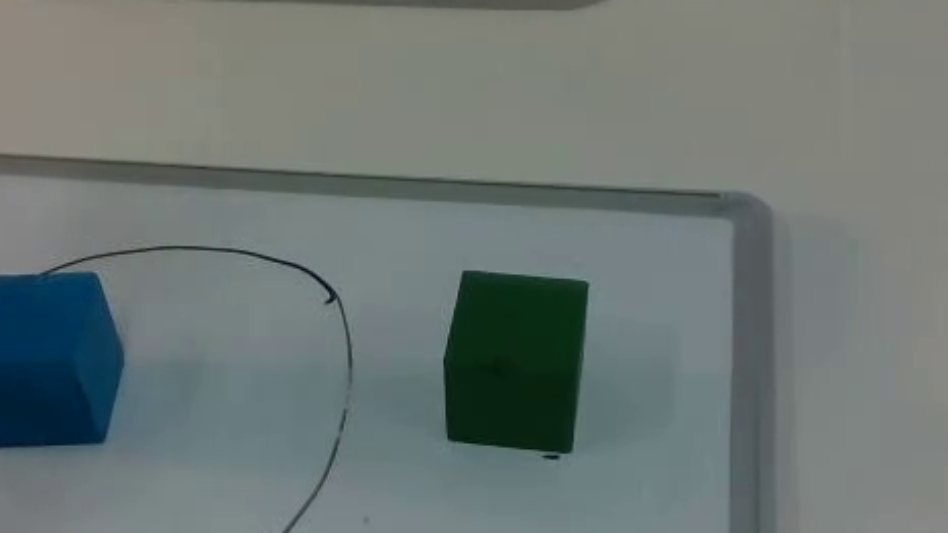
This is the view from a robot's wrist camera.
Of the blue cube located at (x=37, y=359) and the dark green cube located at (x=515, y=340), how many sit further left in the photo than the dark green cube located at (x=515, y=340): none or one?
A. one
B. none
A
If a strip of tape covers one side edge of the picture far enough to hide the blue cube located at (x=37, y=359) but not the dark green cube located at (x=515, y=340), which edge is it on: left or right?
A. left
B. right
A
